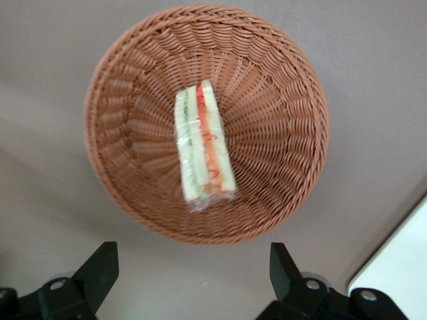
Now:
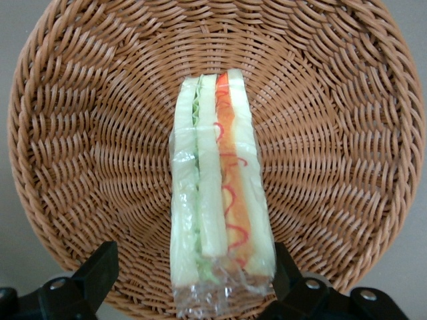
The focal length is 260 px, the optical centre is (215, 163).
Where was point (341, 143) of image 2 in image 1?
[285, 110]
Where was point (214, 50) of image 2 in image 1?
[191, 69]
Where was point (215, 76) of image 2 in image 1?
[195, 86]
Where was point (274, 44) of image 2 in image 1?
[227, 57]
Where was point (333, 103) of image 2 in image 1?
[274, 85]
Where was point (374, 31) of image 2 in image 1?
[276, 45]
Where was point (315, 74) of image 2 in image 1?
[258, 70]
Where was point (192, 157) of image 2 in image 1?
[187, 140]
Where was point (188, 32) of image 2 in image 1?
[173, 62]
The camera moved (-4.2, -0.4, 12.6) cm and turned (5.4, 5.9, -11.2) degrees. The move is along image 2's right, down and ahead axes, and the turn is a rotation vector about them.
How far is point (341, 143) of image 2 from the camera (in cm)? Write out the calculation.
Same point in image 1: (285, 110)
Lens distortion: small
With the camera's turn undone = (285, 110) rotated by (-5.4, -5.9, 11.2) degrees = (263, 147)
Parallax in x = 263 − 341 = -78 px
Pixels from centre = 263 − 215 = 48 px
Depth = (focal length × move right − pixels from centre × move ahead) / parallax = (260 × (-4.2) − 48 × 12.6) / (-78) = (-1092 − 604.8) / (-78) = -1696.8 / (-78) = 21.8 cm
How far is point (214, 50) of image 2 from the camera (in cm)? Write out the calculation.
Same point in image 1: (191, 69)
Lens distortion: small
With the camera's turn undone = (191, 69) rotated by (-5.4, -5.9, 11.2) degrees = (181, 90)
Parallax in y = 90 − 50 = 40 px
Pixels from centre = 90 − 163 = -73 px
Depth = (focal length × move down − pixels from centre × move ahead) / parallax = (260 × (-0.4) − (-73) × 12.6) / 40 = (-104 − (-919.8)) / 40 = 815.8 / 40 = 20.4 cm
